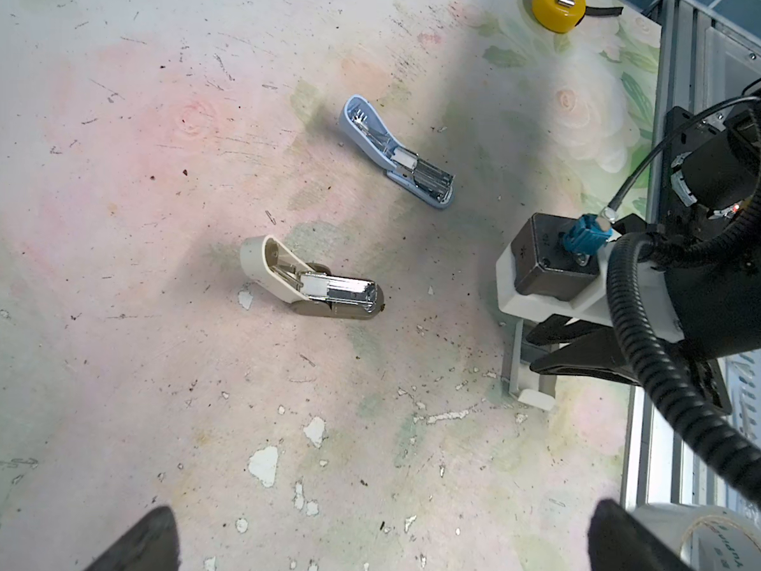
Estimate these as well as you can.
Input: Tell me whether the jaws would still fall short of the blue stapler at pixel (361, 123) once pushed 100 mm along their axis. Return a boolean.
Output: true
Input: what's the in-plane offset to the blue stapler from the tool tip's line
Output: It needs 11 mm to the left and 35 mm up.
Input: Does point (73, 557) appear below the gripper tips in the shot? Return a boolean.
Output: True.
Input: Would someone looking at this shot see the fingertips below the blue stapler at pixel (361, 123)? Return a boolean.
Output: True.
